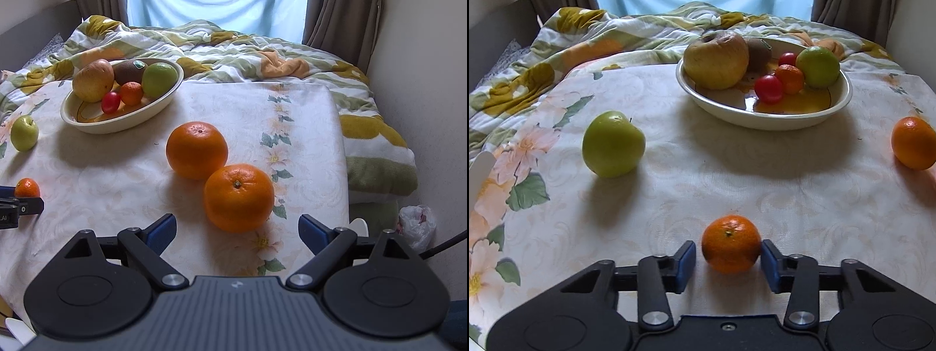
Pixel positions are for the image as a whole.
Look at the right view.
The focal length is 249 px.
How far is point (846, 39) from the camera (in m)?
0.805
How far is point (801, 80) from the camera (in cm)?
24.5
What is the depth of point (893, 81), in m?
0.323
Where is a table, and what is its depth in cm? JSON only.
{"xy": [795, 190], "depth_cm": 19.2}
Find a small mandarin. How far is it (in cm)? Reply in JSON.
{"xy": [731, 242], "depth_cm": 13.5}
